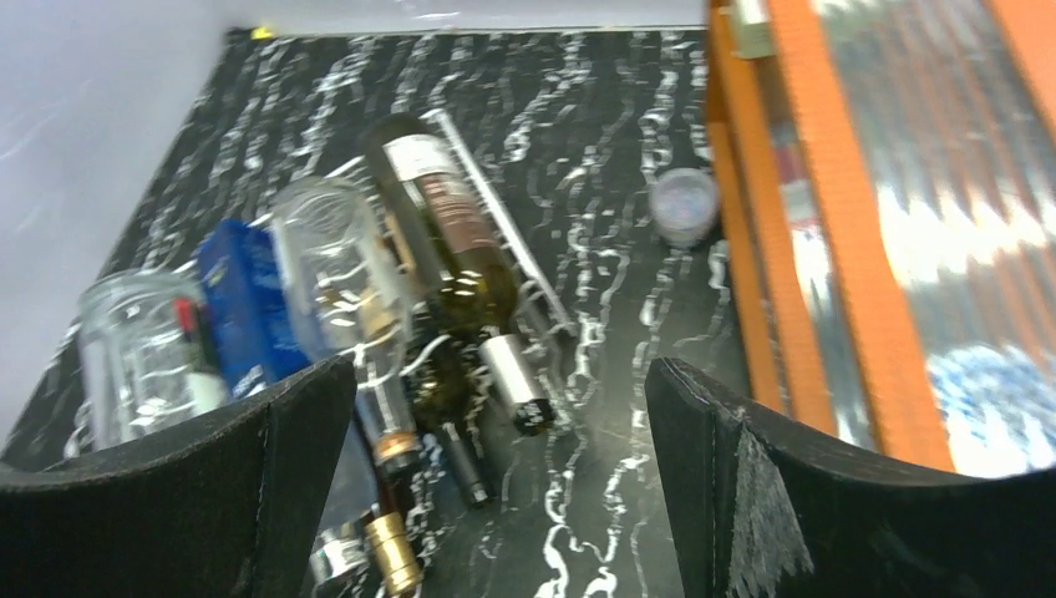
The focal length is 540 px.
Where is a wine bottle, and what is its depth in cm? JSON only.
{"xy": [441, 229], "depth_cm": 40.1}
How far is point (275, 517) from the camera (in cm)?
10.2
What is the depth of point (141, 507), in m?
0.07
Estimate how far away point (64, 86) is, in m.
0.71
